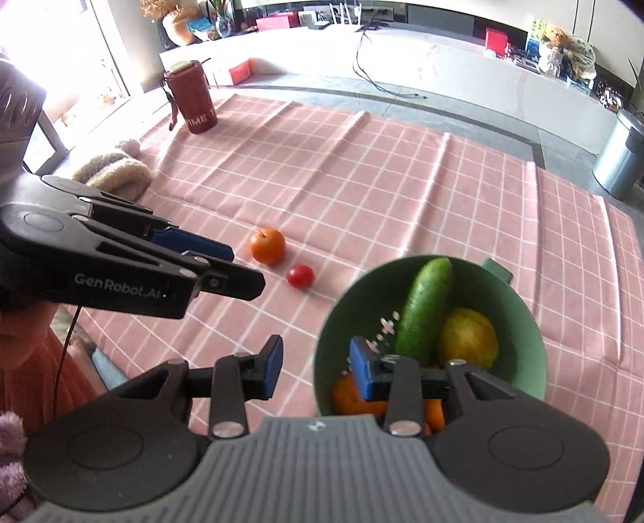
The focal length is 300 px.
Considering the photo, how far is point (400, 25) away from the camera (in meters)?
1.240

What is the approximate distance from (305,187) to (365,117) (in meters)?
0.220

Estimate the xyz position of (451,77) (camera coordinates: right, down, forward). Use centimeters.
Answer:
(67.7, -97.7, 118.7)

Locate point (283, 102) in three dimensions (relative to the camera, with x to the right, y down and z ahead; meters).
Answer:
(-0.074, -0.363, 0.580)

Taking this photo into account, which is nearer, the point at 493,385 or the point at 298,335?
the point at 493,385

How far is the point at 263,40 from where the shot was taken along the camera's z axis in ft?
4.724

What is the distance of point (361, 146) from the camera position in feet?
1.513

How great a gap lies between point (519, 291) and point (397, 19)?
1.743 m

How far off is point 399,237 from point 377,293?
119 millimetres

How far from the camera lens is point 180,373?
7.6cm

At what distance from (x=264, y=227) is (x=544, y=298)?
0.364 meters

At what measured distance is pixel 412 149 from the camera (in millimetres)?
446

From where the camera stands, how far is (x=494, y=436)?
0.046 m

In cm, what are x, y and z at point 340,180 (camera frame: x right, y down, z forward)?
(3.2, -12.8, 41.8)

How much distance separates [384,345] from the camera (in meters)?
0.287

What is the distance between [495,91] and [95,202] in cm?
165.4

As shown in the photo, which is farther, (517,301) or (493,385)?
(517,301)

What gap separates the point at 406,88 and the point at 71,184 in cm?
164.5

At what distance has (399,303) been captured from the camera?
279 millimetres

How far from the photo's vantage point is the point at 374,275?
245 millimetres

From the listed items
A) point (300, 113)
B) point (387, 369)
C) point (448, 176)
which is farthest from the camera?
point (300, 113)

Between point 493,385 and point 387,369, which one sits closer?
point 493,385

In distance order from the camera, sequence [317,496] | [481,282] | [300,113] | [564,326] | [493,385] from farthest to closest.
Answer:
[300,113], [564,326], [481,282], [493,385], [317,496]
